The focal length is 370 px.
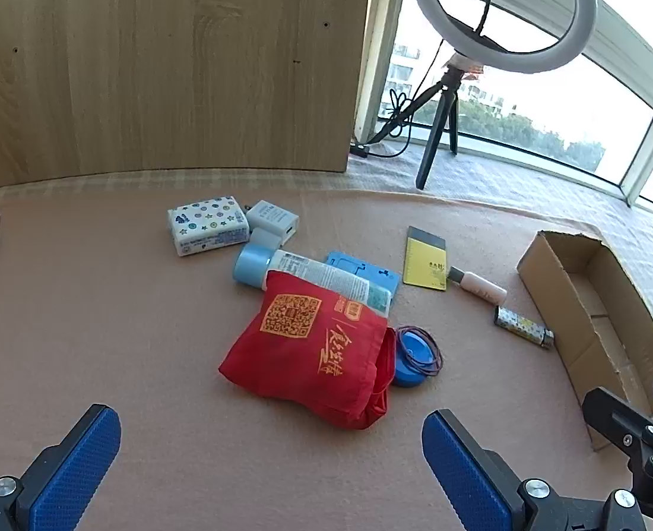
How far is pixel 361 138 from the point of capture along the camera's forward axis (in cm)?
59.6

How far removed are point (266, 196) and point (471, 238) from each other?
0.270 m

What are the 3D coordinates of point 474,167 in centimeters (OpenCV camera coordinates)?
(28.2, -18.6, 63.5)

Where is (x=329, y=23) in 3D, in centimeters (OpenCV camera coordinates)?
(1.6, -30.5, 39.0)

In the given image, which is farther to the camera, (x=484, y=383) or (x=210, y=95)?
(x=210, y=95)

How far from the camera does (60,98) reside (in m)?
0.353

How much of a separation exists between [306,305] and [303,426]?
0.090 meters

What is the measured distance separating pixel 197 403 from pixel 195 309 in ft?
0.296

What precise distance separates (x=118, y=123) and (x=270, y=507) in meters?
0.468

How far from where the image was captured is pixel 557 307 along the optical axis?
0.355 m

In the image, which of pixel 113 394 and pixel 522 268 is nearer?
pixel 113 394

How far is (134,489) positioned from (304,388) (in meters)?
0.141

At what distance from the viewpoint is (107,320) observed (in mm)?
278

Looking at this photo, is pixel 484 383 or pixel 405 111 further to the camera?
pixel 405 111

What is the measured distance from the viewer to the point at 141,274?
0.321 m

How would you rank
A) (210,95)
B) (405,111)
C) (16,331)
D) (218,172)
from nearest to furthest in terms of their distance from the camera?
(16,331) < (210,95) < (218,172) < (405,111)

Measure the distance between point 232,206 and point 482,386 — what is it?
0.997 ft

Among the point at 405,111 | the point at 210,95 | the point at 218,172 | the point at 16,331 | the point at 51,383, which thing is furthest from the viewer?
the point at 405,111

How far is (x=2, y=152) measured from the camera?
359 mm

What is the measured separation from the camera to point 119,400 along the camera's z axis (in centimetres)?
23.2

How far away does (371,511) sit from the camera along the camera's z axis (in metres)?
0.213

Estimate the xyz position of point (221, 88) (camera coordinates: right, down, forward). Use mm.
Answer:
(-124, -227, 411)

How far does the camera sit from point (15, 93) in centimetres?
32.3
